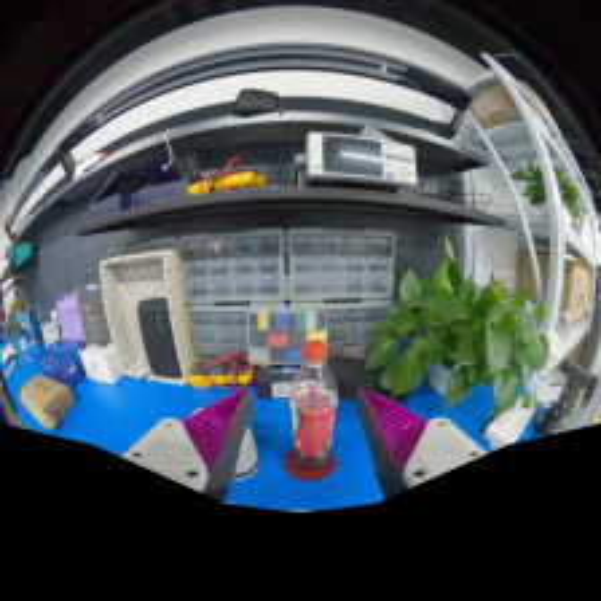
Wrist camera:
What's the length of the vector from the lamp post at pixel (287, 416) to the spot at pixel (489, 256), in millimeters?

No lamp post in this image.

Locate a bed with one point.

Not in the image.

Which one is farther, camera-wise: the spot at pixel (266, 411) or the leafy plant at pixel (462, 328)?

The spot at pixel (266, 411).

Which one is more in the foreground, the spot at pixel (462, 385) or the spot at pixel (363, 344)?

The spot at pixel (462, 385).

